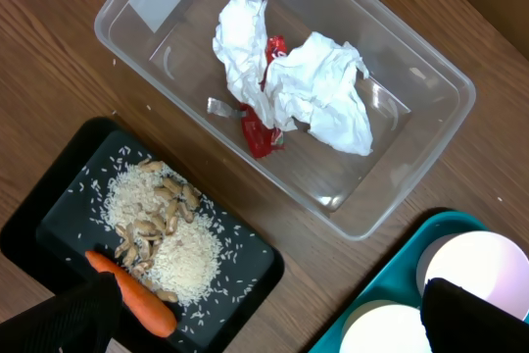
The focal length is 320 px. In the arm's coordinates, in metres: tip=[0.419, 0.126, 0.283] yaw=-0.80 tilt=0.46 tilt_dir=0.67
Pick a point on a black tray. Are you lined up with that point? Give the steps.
Black tray: at (37, 226)
Going straight down, the gripper lands at: (260, 205)
Error right in the picture ≈ -0.262 m
Error up in the picture ≈ -0.027 m
Picture right, in the arm's axes = (cos(yaw), sin(yaw)) = (cos(-0.80), sin(-0.80)) = (0.697, -0.717)
Picture up, in the arm's axes = (-sin(yaw), cos(yaw)) = (0.717, 0.697)
Move = error right · picture right + error up · picture up = -0.262 · (0.697, -0.717) + (-0.027) · (0.717, 0.697) = (-0.202, 0.169) m
Target = tip + move = (0.419, 0.126) + (-0.202, 0.169) = (0.217, 0.295) m
Distance to move = √((-0.202)² + 0.169²) = 0.263 m
Lined up (within 0.02 m)? 0.263 ≥ 0.02, so no
